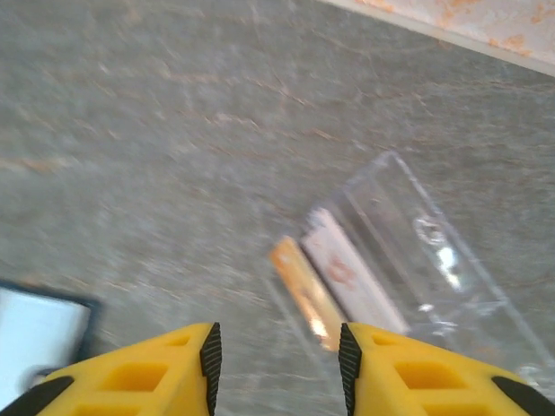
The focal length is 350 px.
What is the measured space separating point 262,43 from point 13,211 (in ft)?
0.86

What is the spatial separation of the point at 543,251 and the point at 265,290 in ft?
0.76

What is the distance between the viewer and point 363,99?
12.41 inches

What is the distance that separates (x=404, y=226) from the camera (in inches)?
8.51

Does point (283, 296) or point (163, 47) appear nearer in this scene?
point (283, 296)

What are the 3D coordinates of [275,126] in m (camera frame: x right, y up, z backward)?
(-0.002, 0.071, -0.309)

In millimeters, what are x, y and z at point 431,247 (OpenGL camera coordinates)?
(94, -24, -213)

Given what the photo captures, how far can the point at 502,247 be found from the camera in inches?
11.24

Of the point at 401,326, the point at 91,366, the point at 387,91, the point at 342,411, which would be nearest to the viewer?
the point at 91,366

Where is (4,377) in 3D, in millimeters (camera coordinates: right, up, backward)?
(-197, -123, -254)

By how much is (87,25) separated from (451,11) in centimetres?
34.6

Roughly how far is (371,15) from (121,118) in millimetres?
254

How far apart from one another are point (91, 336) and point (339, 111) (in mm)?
275

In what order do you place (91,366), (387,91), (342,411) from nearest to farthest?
(91,366) → (342,411) → (387,91)

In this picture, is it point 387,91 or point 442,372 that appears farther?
point 387,91

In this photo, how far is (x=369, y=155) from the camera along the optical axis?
0.30 meters

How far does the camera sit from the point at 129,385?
0.07 metres

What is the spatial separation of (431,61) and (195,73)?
0.721 ft

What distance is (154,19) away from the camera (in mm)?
334

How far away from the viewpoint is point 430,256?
0.696ft

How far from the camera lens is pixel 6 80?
0.32 metres

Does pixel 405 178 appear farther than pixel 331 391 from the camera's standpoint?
No

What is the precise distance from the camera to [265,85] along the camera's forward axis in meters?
0.32
